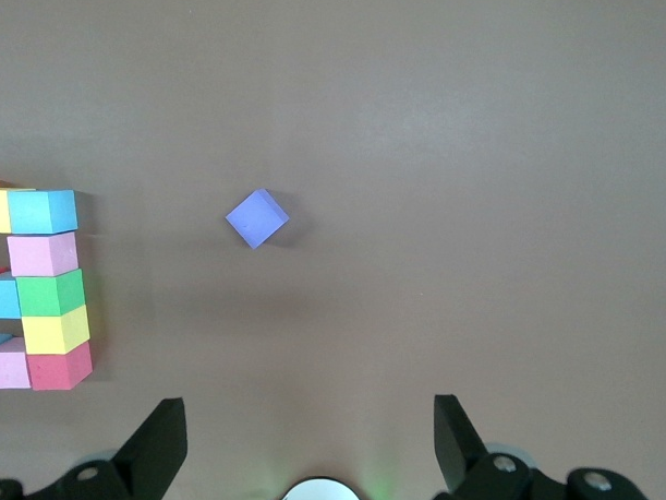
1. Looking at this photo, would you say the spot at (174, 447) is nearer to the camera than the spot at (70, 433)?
Yes
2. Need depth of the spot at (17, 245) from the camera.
60.6 centimeters
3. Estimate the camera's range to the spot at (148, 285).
67.8 centimeters
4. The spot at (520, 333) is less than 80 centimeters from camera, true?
Yes
